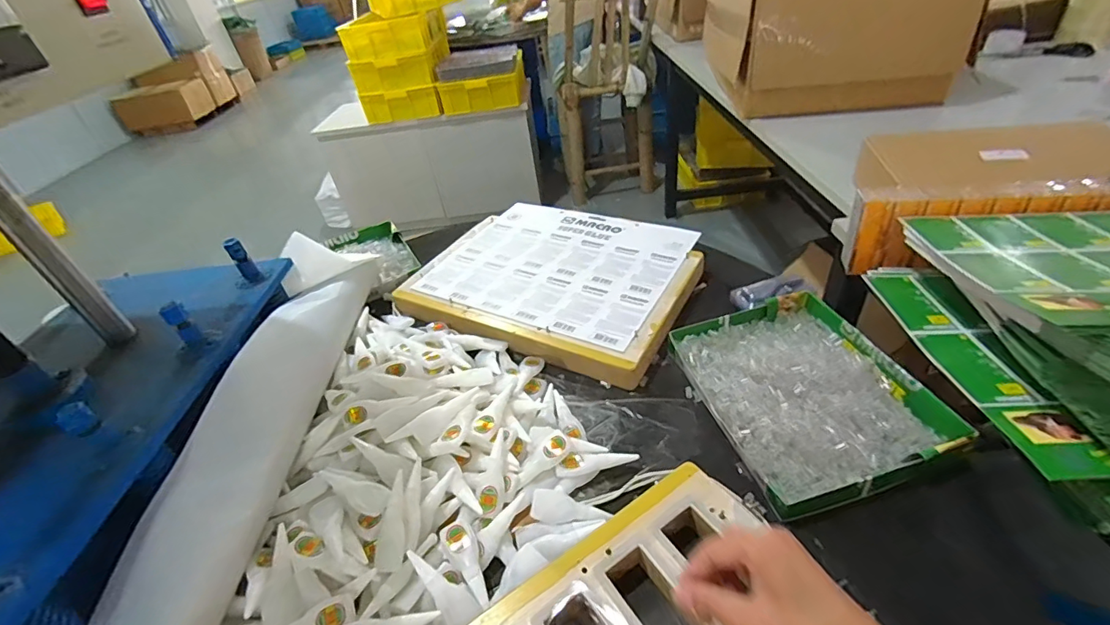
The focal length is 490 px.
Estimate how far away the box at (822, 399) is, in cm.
55.8
